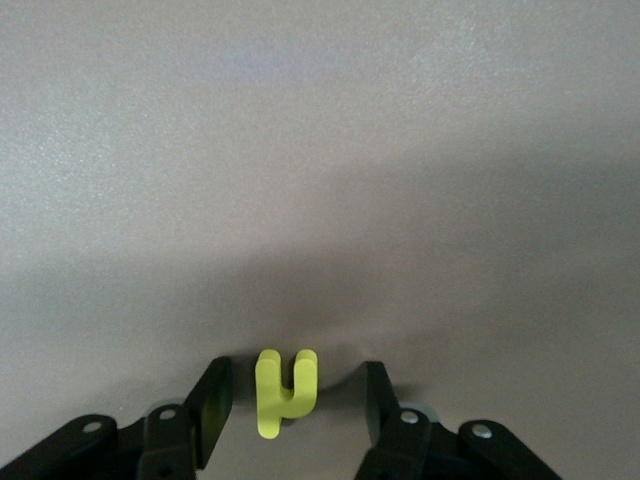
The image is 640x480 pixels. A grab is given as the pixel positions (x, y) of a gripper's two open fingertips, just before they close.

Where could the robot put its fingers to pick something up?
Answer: [[233, 390], [345, 391]]

